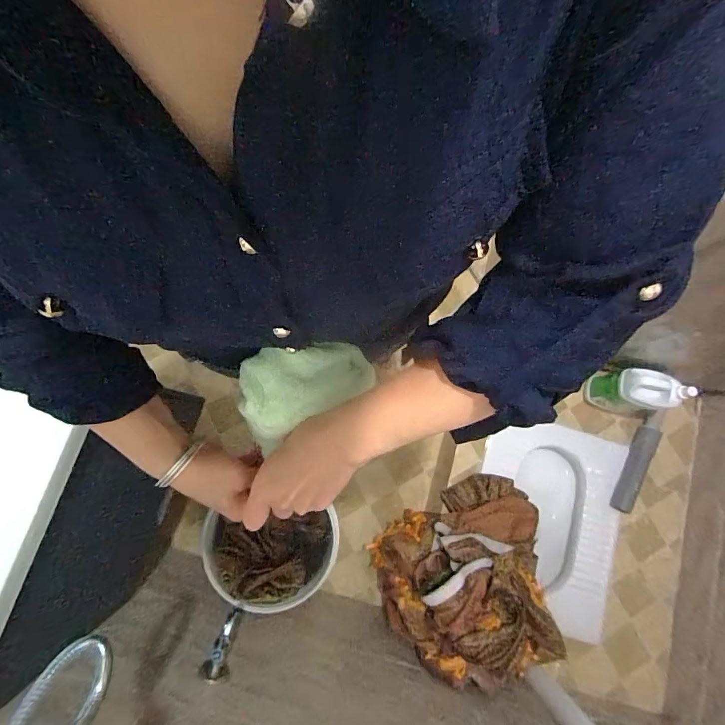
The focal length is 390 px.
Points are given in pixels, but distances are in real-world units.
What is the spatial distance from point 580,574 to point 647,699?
0.326 m

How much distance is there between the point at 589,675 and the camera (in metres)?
1.043

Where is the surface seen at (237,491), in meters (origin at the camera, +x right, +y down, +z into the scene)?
(-0.119, 0.122, 0.371)

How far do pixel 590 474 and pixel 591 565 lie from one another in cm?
24.4

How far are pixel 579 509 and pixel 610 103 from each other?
3.983 ft

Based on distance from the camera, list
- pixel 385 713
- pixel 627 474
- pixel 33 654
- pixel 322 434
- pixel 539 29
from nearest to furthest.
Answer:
pixel 539 29 → pixel 322 434 → pixel 33 654 → pixel 385 713 → pixel 627 474

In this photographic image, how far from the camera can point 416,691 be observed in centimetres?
81.6

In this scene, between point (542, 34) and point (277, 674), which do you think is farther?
point (277, 674)

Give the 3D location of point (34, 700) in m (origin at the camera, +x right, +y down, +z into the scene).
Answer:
(-0.245, 0.252, 0.290)

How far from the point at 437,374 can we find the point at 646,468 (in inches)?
46.74

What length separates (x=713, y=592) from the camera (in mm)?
965

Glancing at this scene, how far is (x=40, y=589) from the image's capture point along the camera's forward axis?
61.6 cm

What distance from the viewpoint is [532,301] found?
21.8 cm

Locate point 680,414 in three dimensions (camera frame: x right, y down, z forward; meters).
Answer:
(0.939, 0.153, 1.150)

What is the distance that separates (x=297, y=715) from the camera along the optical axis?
0.657 m

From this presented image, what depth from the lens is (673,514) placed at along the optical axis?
1088 millimetres

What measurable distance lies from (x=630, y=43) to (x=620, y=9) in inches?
0.49

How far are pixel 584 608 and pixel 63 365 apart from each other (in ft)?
4.207

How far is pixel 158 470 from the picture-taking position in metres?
0.357

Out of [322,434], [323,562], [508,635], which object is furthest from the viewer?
[323,562]

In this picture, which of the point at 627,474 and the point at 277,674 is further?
the point at 627,474

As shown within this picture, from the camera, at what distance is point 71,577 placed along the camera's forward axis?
2.211 feet

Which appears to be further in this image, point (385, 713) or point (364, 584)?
point (364, 584)
